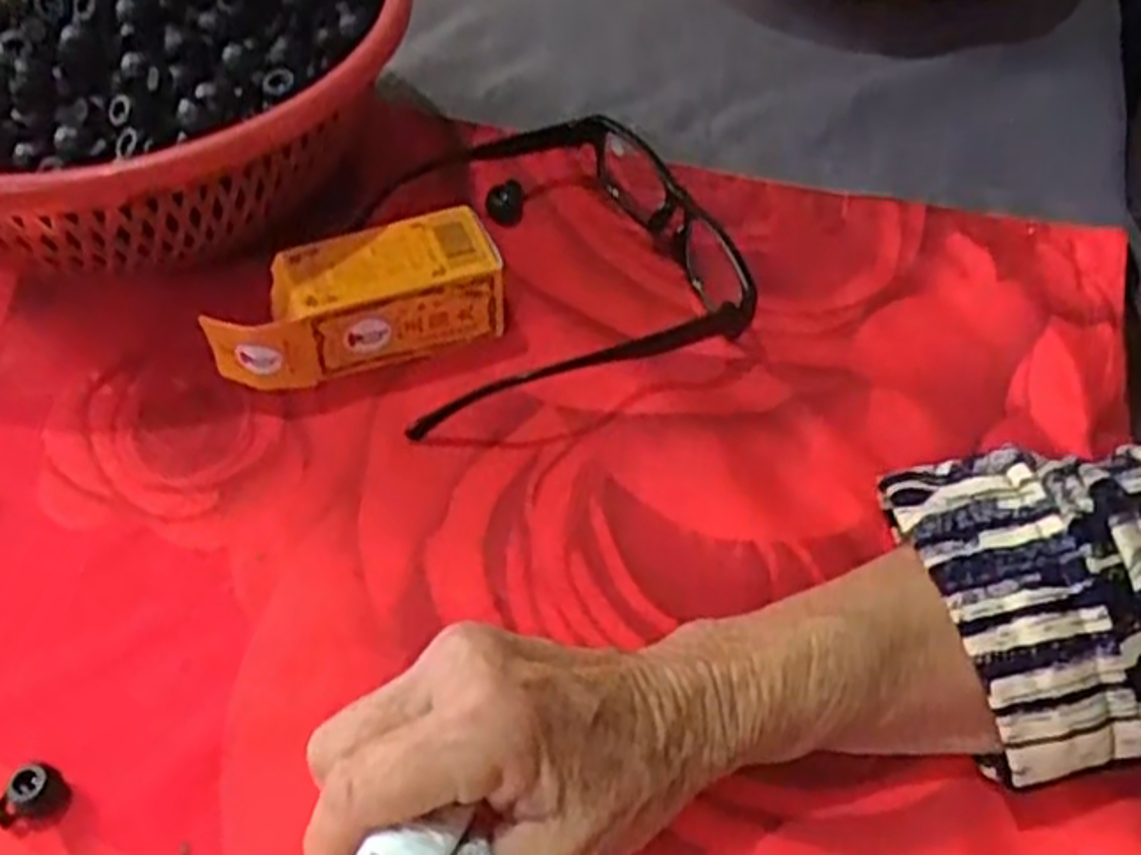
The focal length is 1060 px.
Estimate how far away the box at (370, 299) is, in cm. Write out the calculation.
Edges: (206, 341), (502, 260)
Physical size ≈ 12.2 cm
Apparent size = sqrt((502 - 206)^2 + (341 - 260)^2) = 307 px
Depth = focal length * physical size / apparent size = 1060 * 12.2 / 307 = 42.1 cm
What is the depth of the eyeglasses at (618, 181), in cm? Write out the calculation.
Edges: (408, 428), (754, 318)
Physical size ≈ 15.5 cm
Apparent size = sqrt((754 - 408)^2 + (428 - 318)^2) = 363 px
Depth = focal length * physical size / apparent size = 1060 * 15.5 / 363 = 45.3 cm
